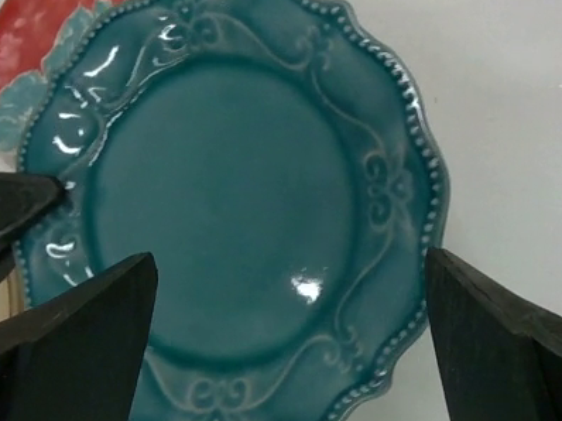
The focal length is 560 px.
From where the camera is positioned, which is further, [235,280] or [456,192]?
[456,192]

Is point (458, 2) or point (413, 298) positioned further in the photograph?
point (458, 2)

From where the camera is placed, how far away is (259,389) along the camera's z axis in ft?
0.718

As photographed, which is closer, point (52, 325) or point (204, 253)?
point (52, 325)

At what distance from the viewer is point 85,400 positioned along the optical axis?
0.352 ft

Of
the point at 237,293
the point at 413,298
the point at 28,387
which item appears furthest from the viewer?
the point at 237,293

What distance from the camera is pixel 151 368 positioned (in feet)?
0.799

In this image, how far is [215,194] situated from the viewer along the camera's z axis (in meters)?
0.245

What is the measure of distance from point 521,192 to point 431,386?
107 millimetres

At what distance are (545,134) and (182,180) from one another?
182 millimetres

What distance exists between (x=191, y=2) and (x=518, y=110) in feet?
0.575

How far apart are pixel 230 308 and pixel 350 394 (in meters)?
0.065

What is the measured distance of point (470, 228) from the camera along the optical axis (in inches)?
11.22

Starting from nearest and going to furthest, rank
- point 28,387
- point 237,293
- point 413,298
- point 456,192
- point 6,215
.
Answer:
1. point 28,387
2. point 413,298
3. point 237,293
4. point 6,215
5. point 456,192

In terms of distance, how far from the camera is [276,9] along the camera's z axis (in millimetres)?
208

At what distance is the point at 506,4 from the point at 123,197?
0.763ft

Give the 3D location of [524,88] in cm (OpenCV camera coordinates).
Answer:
(13.0, -6.5, 28.8)

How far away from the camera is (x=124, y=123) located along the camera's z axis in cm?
26.6

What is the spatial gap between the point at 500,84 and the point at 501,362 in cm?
23.8

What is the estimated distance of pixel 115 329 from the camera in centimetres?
12.3

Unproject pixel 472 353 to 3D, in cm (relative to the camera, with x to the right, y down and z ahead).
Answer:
(3.8, 2.9, 11.0)

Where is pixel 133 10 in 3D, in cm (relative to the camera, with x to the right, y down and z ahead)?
(-6.6, -9.0, 25.1)

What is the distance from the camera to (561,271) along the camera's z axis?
0.844 feet
